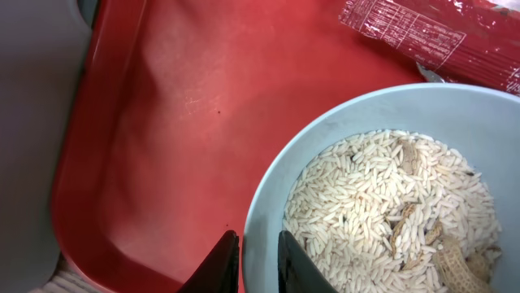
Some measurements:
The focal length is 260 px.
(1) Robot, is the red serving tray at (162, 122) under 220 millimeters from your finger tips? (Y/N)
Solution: Y
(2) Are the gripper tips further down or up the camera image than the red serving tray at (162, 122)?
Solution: down
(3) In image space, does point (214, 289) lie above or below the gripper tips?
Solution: below
